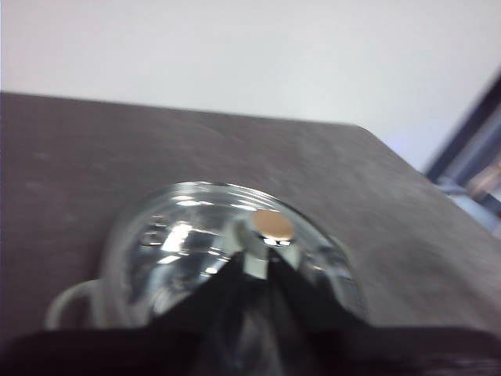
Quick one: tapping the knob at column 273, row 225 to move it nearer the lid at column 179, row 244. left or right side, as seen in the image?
right
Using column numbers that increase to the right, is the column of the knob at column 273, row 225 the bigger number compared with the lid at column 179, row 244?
yes
